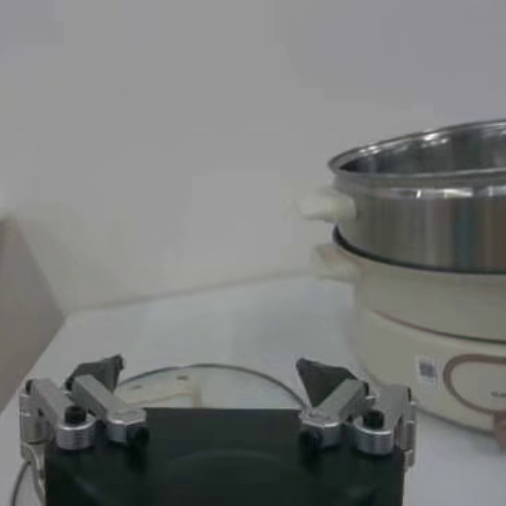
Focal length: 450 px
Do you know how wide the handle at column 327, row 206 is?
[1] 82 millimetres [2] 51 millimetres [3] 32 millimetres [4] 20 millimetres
2
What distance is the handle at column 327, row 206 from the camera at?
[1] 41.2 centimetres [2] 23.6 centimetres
1
